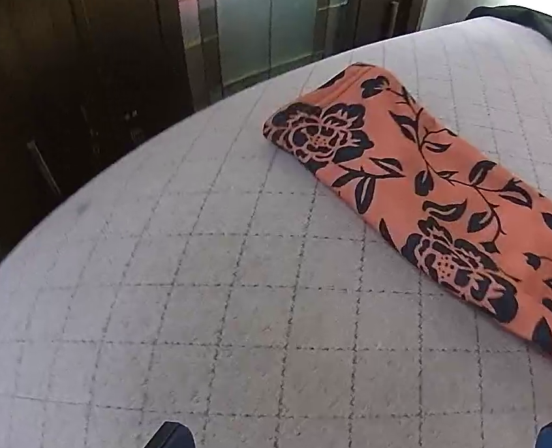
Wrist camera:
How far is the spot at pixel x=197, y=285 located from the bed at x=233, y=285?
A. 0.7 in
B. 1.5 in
A
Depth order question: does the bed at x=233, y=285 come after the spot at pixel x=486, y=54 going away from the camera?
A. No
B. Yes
A
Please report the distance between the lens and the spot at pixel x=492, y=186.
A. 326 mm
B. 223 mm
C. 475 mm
B
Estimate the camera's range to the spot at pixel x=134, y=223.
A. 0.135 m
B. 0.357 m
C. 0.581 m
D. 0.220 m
D
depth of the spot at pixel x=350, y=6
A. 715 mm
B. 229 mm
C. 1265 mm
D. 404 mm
A
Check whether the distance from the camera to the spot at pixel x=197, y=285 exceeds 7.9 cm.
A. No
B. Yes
B
